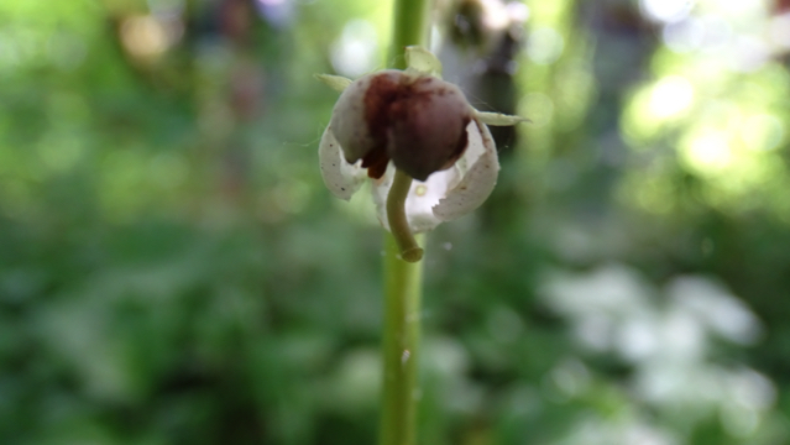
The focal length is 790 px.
| viewer distance to the brown seed capsule | 4 cm |
| true distance the brown seed capsule at (402, 122) to the spot at (416, 3) | 1 cm |
| the flower at (412, 141) camera range | 4 cm |
| the white petal at (472, 177) depth (from camera) | 5 cm |
